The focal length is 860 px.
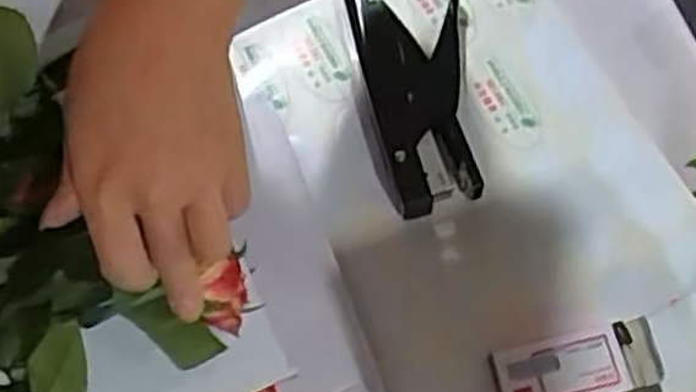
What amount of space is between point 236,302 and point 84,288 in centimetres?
7.6

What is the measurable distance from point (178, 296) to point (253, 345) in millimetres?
51

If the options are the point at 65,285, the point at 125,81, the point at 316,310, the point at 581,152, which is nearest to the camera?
the point at 125,81

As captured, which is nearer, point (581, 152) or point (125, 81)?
point (125, 81)

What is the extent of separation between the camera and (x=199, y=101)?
326 millimetres

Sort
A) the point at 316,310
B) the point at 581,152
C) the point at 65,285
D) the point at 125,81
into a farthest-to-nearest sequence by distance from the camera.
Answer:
the point at 581,152 → the point at 316,310 → the point at 65,285 → the point at 125,81

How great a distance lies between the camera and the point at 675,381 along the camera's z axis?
1.514 feet

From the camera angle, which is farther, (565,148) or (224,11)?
(565,148)

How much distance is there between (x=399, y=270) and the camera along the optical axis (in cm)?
48.2

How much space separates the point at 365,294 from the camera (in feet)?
1.559

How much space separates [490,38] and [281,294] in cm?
21.4

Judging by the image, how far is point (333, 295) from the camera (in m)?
0.470

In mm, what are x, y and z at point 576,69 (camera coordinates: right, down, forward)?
(146, -81, 542)

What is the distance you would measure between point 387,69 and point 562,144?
0.116 meters

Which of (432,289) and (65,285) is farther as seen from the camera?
(432,289)

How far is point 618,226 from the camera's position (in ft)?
1.610

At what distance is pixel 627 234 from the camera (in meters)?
0.489

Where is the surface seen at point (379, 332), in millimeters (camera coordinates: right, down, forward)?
(17, 74, 467)

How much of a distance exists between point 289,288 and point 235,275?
2.82 inches

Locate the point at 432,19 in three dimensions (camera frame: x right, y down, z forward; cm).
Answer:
(5.5, -11.4, 55.0)

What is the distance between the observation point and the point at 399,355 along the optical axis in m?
0.462

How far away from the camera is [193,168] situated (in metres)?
0.331

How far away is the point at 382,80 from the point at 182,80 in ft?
0.701
